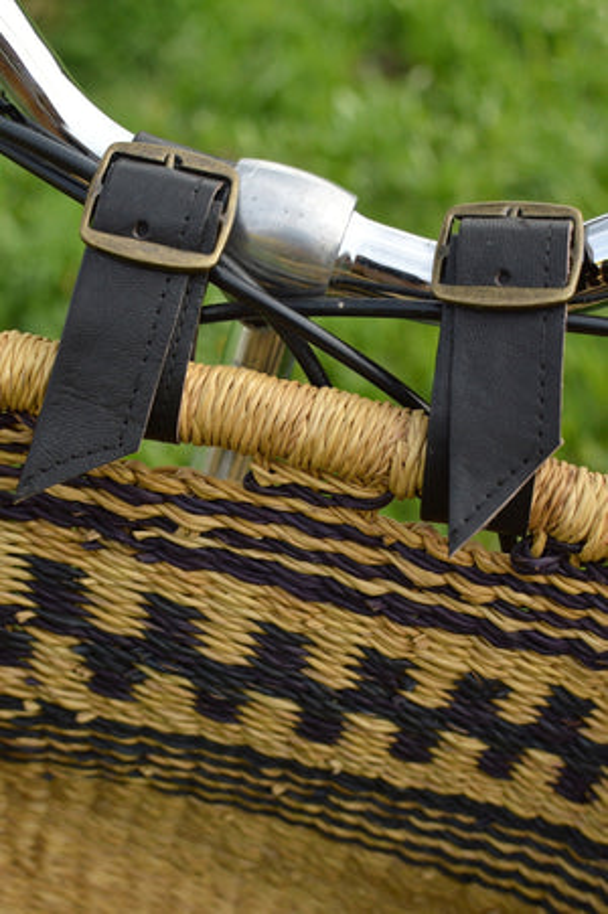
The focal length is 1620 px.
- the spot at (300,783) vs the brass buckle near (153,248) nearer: the brass buckle near (153,248)
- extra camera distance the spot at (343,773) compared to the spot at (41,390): 11.0 cm
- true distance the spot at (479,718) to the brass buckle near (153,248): 20.2 cm
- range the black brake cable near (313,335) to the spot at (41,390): 8.2 cm
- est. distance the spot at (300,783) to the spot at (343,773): 2.0 cm
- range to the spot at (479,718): 55.1 cm
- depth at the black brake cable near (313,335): 48.5 cm
